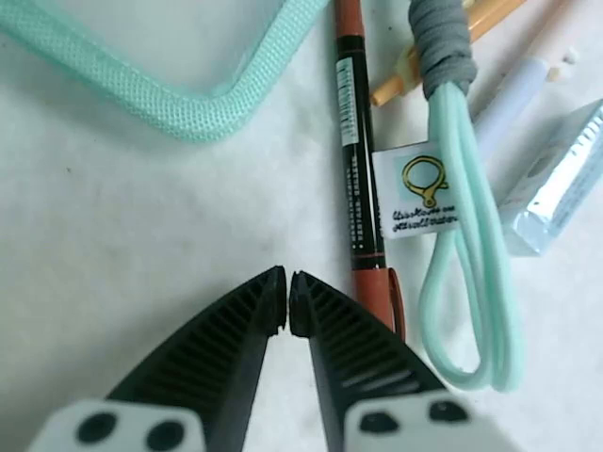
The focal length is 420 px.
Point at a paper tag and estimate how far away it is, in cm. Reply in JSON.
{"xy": [415, 198], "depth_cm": 15.1}
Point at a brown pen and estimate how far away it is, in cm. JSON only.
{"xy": [375, 282], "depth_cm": 15.5}
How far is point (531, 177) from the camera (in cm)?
16.2
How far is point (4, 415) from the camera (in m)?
0.147
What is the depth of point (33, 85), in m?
0.156
